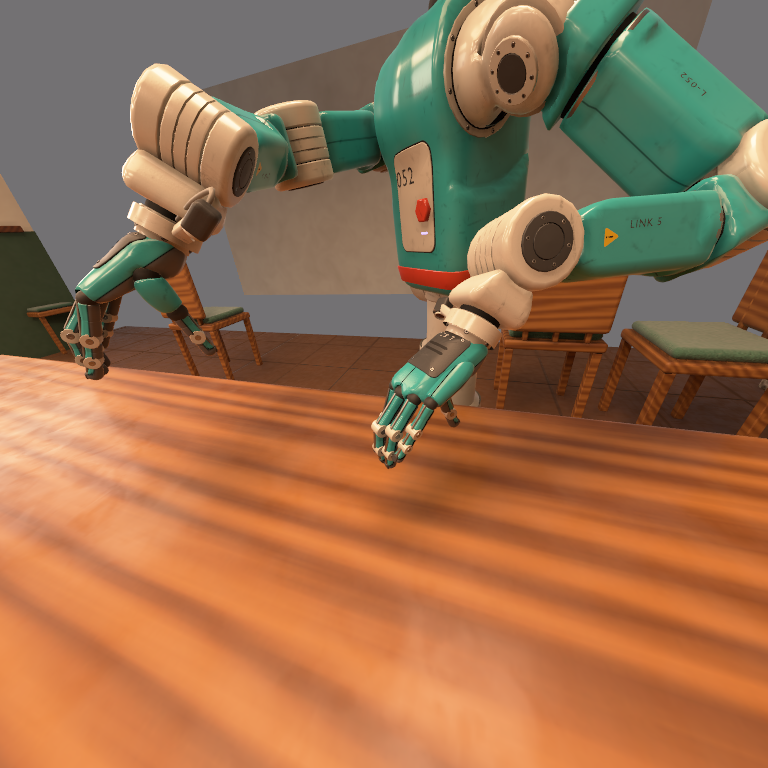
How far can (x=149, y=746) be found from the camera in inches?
5.66

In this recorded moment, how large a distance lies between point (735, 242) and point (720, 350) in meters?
1.293

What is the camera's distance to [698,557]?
0.672 ft

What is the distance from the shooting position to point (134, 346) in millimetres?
3306

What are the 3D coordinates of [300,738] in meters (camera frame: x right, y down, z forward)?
(-0.043, 0.181, 0.143)

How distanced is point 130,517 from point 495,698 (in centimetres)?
32.8

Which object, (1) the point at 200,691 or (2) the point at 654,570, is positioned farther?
(2) the point at 654,570

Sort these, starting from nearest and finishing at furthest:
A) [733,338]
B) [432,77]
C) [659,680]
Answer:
1. [659,680]
2. [432,77]
3. [733,338]

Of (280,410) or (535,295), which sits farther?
(535,295)

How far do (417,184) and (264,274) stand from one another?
6.193m

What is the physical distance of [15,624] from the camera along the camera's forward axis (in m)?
0.196

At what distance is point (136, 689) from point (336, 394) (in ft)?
1.107

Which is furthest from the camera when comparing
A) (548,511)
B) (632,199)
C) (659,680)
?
(548,511)

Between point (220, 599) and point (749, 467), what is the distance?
48.5 cm

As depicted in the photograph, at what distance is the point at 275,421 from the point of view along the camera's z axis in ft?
1.297

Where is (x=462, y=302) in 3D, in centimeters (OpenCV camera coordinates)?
(5.8, -6.1, 20.8)

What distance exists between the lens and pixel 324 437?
35.6cm

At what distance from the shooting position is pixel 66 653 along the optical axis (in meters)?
0.180

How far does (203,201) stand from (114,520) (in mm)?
300

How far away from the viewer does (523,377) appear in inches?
79.69

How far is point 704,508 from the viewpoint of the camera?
238 millimetres

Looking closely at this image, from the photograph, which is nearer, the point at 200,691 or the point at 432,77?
the point at 200,691

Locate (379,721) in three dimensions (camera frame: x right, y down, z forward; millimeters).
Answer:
(-2, 176, 146)
